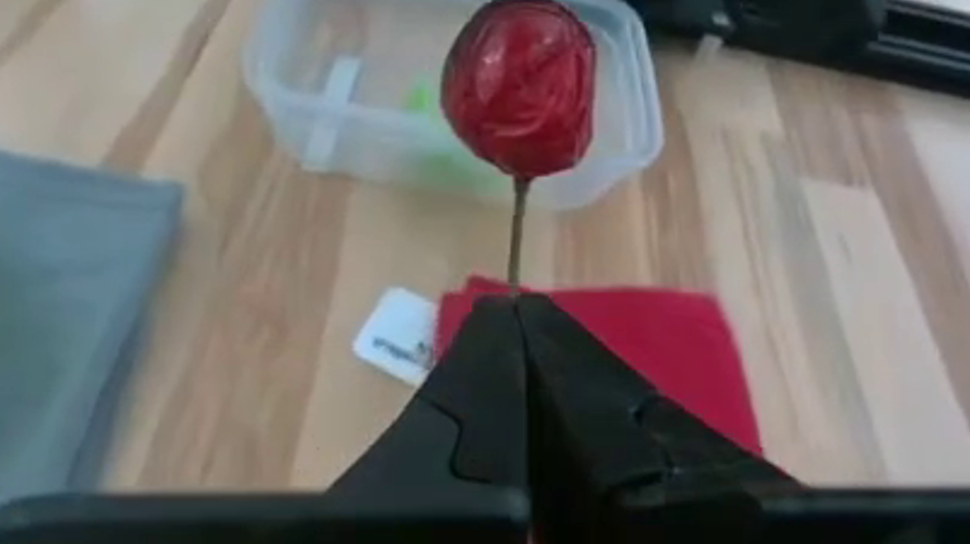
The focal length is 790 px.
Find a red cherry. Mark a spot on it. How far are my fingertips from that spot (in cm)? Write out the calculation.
Where the fingertips would meet: pixel (511, 324), depth ~ 10.9 cm
Red cherry: pixel (516, 93), depth ~ 9.7 cm
Forward = object depth - fingertip depth = 9.7 - 10.9 = -1.2 cm
Right of the fingertips ~ -0.1 cm
Down from the fingertips ~ -3.0 cm
Distance = sqrt(forward**2 + right**2 + down**2) = sqrt((-1.2)**2 + (-0.1)**2 + (-3.0)**2) = 3.2 cm
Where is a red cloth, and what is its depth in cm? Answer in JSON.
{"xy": [661, 327], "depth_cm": 30.3}
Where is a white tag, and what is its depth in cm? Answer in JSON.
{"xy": [393, 344], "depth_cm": 29.3}
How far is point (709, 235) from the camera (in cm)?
36.4
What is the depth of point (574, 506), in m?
0.072
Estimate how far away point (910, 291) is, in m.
0.364
